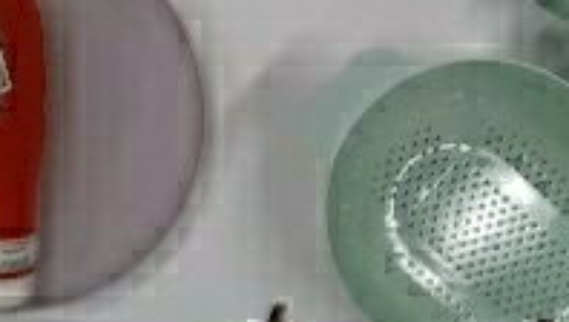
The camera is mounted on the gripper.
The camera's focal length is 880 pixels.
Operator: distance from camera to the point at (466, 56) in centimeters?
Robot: 58.7 centimetres.
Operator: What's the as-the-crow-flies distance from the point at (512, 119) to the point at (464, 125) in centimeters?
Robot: 2.9 centimetres.
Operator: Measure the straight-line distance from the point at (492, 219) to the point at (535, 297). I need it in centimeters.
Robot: 5.6 centimetres.
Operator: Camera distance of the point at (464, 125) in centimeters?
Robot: 54.6 centimetres.
